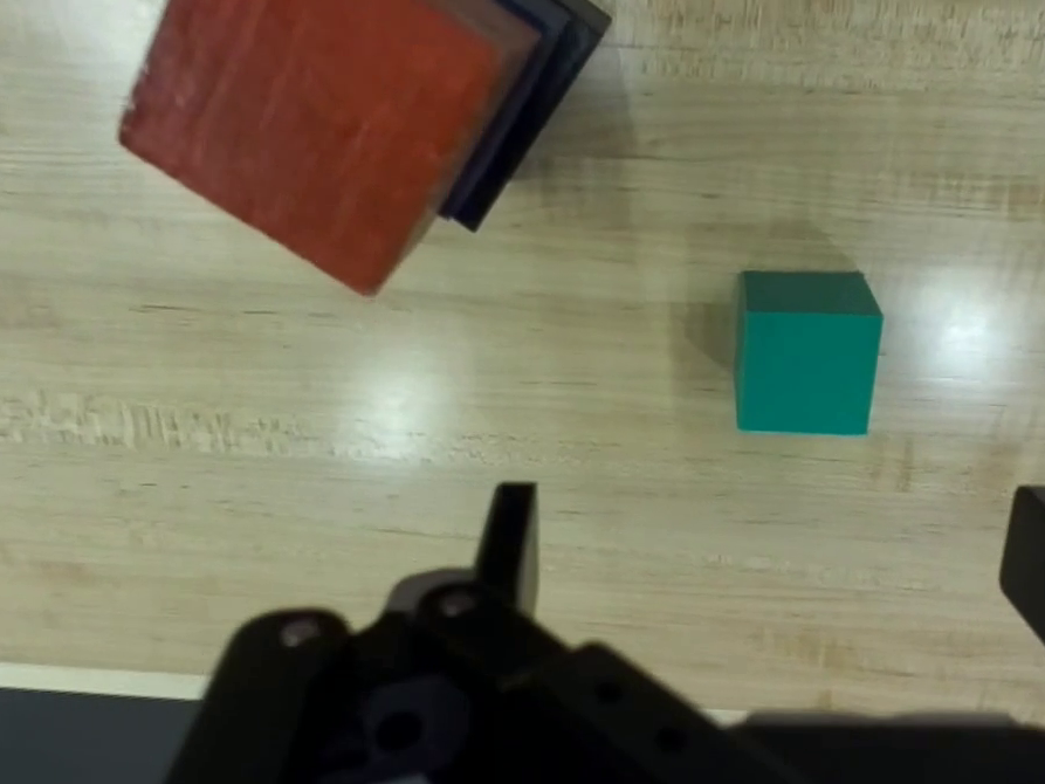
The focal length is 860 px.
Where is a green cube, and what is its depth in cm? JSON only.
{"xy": [808, 368], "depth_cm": 28.6}
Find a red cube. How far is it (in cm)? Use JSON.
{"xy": [318, 130], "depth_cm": 14.0}
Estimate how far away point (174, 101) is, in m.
0.14
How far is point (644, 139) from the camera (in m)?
0.30
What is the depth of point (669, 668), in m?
0.41
